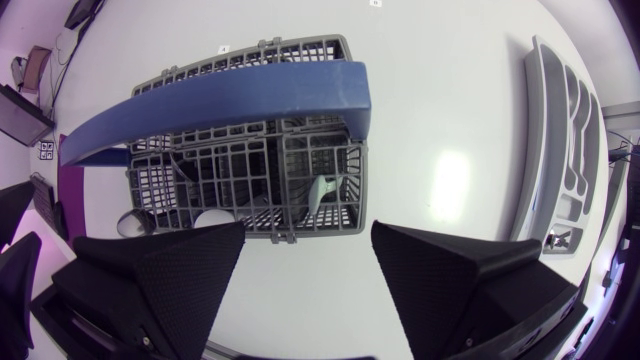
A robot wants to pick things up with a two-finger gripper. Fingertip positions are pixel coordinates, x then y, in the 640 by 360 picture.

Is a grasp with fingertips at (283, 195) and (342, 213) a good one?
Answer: Yes

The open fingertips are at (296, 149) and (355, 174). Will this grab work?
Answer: No

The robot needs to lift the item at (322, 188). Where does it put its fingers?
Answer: [[290, 186], [338, 210]]

